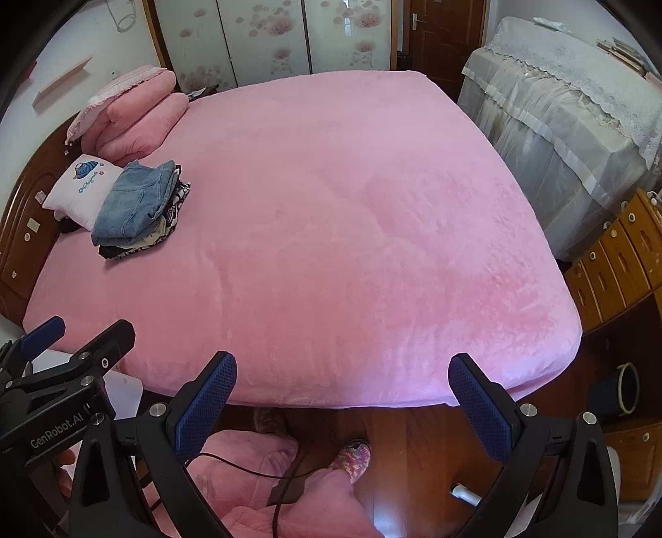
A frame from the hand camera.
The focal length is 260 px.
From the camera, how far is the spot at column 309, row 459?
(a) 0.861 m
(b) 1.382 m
(a)

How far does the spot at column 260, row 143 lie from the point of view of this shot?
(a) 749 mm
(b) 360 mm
(a)

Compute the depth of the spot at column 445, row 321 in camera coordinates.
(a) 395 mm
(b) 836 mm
(a)

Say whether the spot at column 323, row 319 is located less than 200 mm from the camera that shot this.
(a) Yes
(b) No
(b)

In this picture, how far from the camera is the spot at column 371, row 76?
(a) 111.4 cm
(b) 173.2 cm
(a)

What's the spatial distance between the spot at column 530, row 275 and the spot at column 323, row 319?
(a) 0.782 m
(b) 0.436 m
(b)

